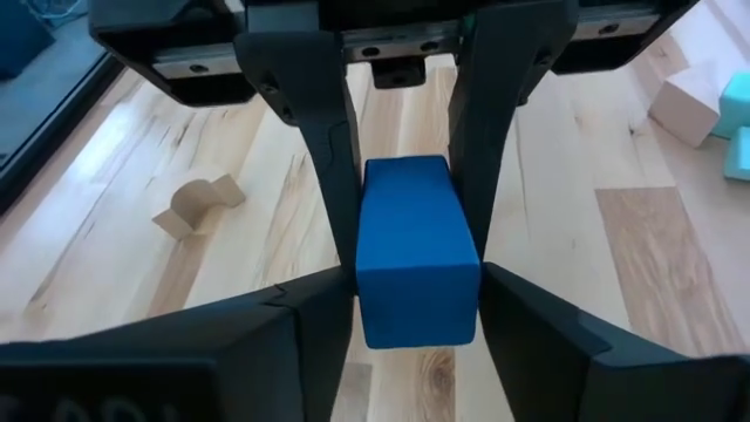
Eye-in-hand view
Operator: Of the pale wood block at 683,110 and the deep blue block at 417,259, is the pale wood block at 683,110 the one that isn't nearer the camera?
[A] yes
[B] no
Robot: [A]
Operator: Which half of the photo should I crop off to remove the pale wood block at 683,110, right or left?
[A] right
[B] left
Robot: [A]
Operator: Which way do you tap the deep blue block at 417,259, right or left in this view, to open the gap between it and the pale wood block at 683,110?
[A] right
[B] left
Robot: [B]
